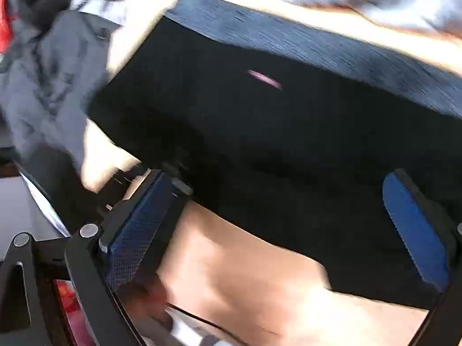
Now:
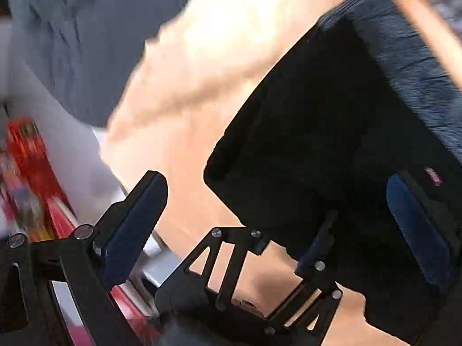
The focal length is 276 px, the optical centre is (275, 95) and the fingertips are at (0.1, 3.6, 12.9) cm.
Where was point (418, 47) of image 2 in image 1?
[215, 5]
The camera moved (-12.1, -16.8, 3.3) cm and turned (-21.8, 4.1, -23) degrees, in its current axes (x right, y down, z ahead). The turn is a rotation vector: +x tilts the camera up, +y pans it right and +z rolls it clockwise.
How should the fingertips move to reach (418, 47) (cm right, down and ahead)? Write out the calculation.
Same point in image 1: (215, 5)
Lens distortion: large, but it mostly cancels out here
With the camera's turn undone = (215, 5) rotated by (21.8, -4.1, 23) degrees = (252, -163)
Shift in y = -163 - 47 = -210 px
Pixels from centre = -163 - 95 = -258 px
Depth = (focal length * move down - pixels from centre * move ahead) / shift = (276 * (-16.8) - (-258) * 3.3) / (-210) = (-4636.8 - (-851.4)) / (-210) = -3785.4 / (-210) = 18.0 cm
Right of the camera ~ 10.4 cm
Down from the camera ~ -3.5 cm
Offset = (right, down, depth) - fingertips = (10.4, -3.5, 18.0) - (0.1, 3.6, 12.9) = (10.3, -7.1, 5.1) cm
Would the fingertips close on that exact spot? no
